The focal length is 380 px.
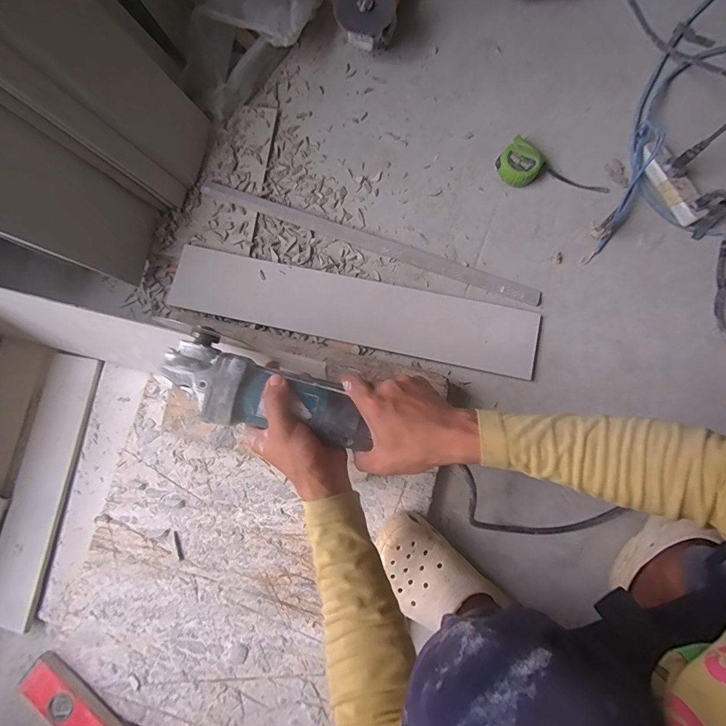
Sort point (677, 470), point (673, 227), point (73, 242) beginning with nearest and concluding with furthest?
point (677, 470) < point (73, 242) < point (673, 227)

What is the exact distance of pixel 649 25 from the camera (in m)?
0.668

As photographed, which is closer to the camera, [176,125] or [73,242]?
[73,242]

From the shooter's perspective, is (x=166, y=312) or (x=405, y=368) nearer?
(x=405, y=368)

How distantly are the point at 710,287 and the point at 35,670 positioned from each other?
1.143 m

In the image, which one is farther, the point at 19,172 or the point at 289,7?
the point at 289,7

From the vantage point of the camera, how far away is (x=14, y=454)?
633mm

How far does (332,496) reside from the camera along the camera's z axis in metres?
0.365

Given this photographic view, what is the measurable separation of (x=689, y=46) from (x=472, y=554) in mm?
907

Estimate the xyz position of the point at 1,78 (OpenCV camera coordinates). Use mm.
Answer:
(-426, -335, 451)

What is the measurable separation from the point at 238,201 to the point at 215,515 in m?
0.516

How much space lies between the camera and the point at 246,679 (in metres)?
0.541

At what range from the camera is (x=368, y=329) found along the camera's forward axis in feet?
1.988

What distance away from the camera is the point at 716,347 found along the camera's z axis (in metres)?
0.581

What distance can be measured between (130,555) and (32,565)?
0.550 ft

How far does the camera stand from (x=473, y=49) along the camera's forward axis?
2.259ft

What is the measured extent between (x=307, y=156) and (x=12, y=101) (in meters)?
0.397

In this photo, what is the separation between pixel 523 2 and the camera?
0.673 metres

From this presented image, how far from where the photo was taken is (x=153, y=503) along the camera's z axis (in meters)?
0.578

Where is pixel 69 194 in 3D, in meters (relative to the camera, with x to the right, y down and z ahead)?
(-0.424, -0.243, 0.552)

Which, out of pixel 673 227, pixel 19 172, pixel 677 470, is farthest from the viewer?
pixel 673 227

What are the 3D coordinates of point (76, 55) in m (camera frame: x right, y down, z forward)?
(-0.374, -0.401, 0.498)

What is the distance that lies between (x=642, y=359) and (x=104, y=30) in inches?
35.50
